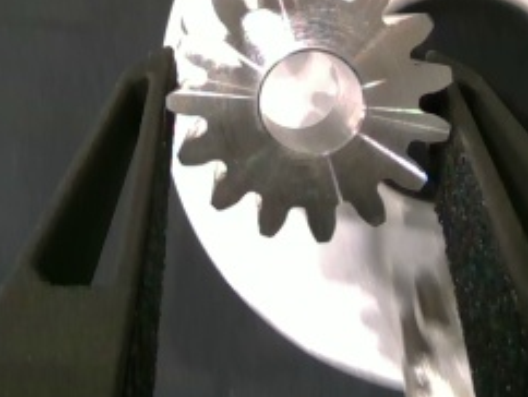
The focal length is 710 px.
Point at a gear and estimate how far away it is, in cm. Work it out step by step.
Location: (313, 86)
Edges: (185, 35), (407, 147)
Apparent size = √((407 - 185)² + (147 - 35)²) = 249 px
Physical size ≈ 3.6 cm
Distance = focal length · physical size / apparent size = 710 · 3.6 / 249 = 10.3 cm
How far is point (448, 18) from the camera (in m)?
0.164
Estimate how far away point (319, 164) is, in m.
0.104
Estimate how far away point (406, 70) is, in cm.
10.3
